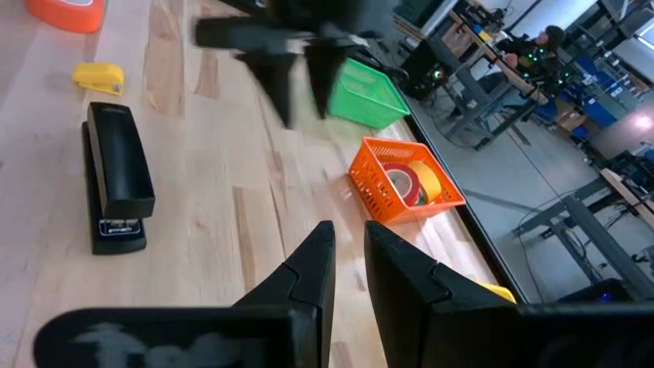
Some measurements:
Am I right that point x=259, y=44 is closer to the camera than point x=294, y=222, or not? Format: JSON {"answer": true}
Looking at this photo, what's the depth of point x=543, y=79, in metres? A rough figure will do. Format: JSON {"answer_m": 3.1}
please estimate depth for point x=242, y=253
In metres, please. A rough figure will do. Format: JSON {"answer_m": 0.3}
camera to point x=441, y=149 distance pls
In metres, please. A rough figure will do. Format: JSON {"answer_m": 3.2}
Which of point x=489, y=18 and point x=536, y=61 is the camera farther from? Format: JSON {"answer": "point x=489, y=18"}
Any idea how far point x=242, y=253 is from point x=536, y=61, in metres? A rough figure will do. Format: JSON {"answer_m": 3.6}
